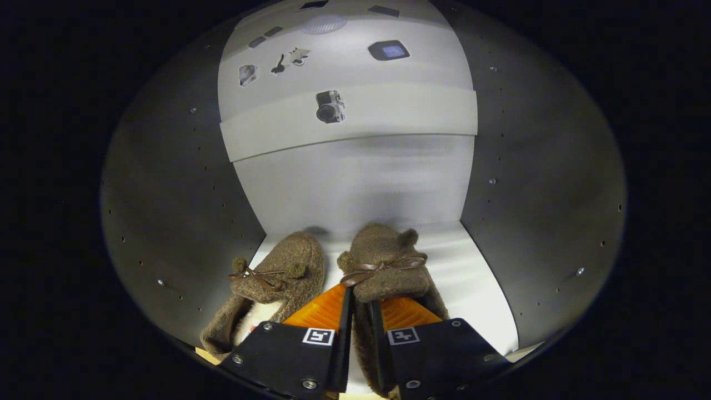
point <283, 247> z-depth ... 190 millimeters
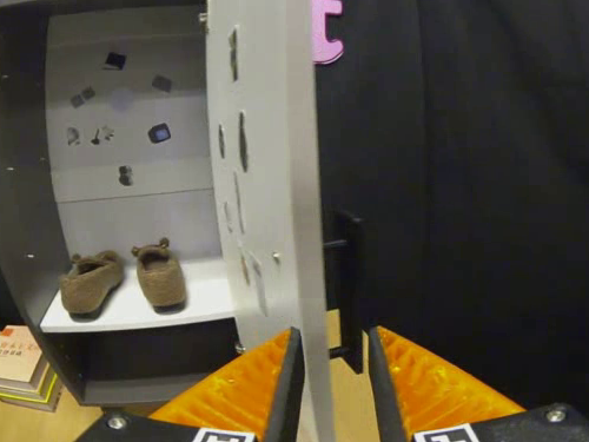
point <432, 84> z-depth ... 1099 millimeters
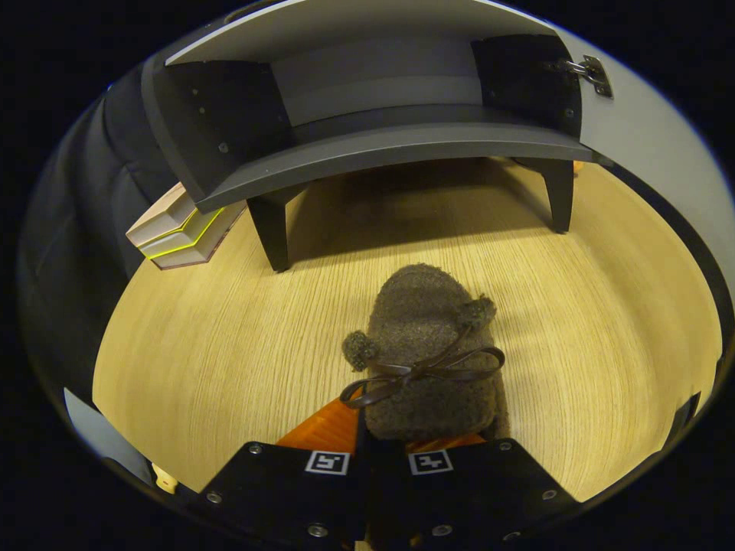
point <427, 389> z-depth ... 90 millimeters
